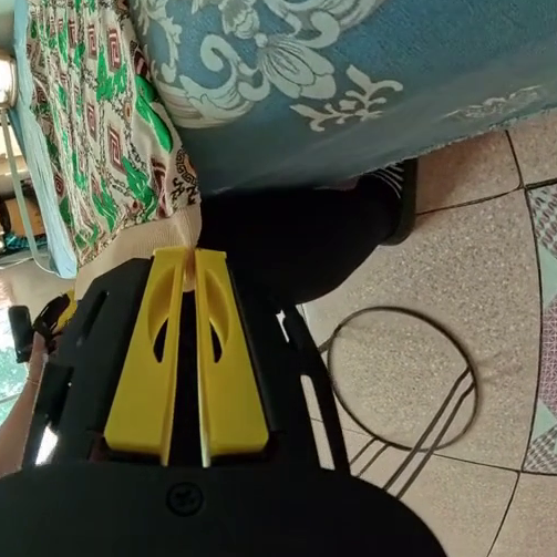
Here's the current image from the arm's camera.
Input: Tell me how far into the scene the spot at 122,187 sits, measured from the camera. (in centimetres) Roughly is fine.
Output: 28
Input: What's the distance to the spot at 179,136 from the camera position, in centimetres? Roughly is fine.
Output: 20
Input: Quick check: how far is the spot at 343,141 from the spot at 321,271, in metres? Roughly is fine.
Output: 0.19
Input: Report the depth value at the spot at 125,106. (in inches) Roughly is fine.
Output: 8
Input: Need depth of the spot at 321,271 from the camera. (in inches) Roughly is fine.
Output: 15
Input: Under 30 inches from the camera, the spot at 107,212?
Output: Yes
